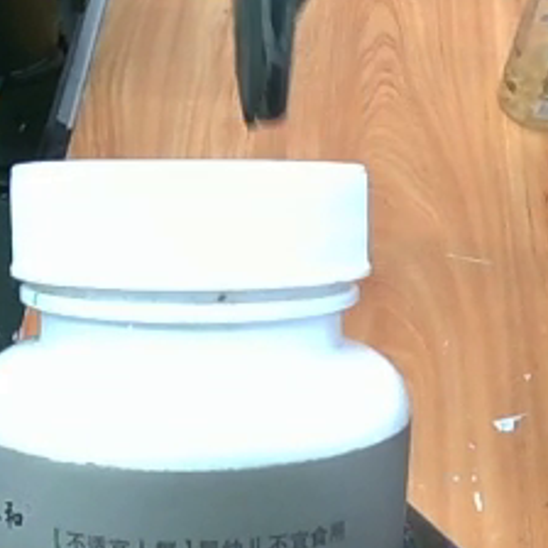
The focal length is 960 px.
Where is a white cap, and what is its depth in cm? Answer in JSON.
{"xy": [96, 223], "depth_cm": 8.9}
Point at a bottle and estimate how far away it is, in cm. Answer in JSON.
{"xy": [189, 453], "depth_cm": 8.7}
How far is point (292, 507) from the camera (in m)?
0.089
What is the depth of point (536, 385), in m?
0.437
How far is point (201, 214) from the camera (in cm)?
8.8
